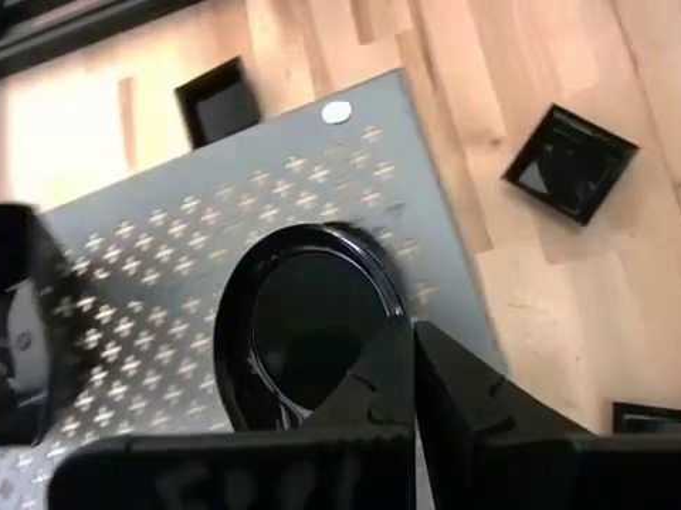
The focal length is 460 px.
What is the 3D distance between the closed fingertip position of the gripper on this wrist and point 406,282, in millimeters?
56

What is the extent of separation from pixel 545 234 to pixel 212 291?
0.220 meters

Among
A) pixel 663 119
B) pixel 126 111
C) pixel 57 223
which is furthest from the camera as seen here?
pixel 126 111

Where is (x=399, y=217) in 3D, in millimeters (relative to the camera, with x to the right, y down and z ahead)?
(22, -14, 169)

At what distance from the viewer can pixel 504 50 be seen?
329 mm

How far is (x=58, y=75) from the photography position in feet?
1.486

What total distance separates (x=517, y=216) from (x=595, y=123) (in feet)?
0.253

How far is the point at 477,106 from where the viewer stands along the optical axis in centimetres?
32.7

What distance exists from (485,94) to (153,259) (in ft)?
0.834

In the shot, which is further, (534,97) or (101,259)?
(534,97)

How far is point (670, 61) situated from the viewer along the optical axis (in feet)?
0.959

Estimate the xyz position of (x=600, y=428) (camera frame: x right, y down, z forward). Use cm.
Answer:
(15.9, 10.6, 26.7)

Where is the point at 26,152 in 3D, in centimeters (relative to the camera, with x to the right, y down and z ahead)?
(-28.9, -9.5, 44.6)

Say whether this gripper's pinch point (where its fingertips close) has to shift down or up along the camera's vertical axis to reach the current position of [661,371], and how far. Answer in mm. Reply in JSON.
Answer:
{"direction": "down", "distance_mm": 51}

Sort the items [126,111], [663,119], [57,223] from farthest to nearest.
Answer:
1. [126,111]
2. [663,119]
3. [57,223]

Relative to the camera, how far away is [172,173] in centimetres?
20.2

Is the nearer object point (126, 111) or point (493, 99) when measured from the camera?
point (493, 99)

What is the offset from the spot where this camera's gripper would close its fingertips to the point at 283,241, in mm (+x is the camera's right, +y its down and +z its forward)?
(-39, -25, 61)

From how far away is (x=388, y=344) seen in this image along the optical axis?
0.089 meters

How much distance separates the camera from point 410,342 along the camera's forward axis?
0.294 feet

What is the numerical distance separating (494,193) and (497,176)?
0.49 inches

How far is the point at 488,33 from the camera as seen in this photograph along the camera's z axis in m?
0.335

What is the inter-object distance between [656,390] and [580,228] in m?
0.109

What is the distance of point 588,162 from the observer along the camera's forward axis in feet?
0.935

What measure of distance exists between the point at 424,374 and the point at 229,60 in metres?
0.366

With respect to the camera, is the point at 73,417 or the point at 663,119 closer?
the point at 73,417

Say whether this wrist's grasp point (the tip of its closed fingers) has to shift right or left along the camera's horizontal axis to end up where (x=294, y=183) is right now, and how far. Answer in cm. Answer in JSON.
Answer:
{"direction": "left", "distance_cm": 3.6}
